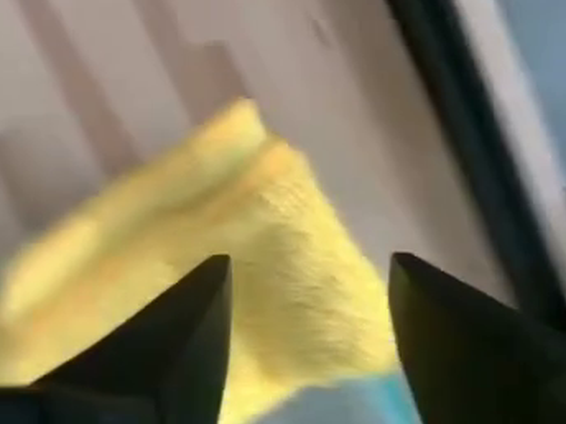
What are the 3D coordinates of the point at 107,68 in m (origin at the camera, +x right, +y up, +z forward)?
(-0.074, 0.061, 0.220)

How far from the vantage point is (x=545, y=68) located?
0.792ft

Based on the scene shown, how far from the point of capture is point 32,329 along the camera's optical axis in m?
0.17

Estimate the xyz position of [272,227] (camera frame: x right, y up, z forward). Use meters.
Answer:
(-0.004, -0.005, 0.179)

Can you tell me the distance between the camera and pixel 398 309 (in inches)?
3.93

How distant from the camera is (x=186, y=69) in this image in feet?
0.73

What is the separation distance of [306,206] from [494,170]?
10.2cm

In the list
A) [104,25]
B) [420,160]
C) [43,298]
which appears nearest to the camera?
[43,298]

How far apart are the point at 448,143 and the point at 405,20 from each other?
0.189ft

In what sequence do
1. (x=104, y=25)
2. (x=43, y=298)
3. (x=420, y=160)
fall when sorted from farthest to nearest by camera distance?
(x=420, y=160) → (x=104, y=25) → (x=43, y=298)

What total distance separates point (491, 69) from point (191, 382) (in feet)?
0.71

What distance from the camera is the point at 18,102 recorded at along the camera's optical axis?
0.22 m

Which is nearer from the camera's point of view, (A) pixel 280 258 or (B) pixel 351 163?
(A) pixel 280 258

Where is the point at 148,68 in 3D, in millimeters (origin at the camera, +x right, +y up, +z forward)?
(-57, 61, 222)

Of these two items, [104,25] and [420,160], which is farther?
[420,160]

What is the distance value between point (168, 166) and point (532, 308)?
0.18 meters

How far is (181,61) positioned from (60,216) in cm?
8.6

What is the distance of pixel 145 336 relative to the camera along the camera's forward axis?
70 millimetres

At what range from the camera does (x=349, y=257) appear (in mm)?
190

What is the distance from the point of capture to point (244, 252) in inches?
7.10

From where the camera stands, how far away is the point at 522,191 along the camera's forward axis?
236mm

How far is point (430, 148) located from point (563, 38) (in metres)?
0.08
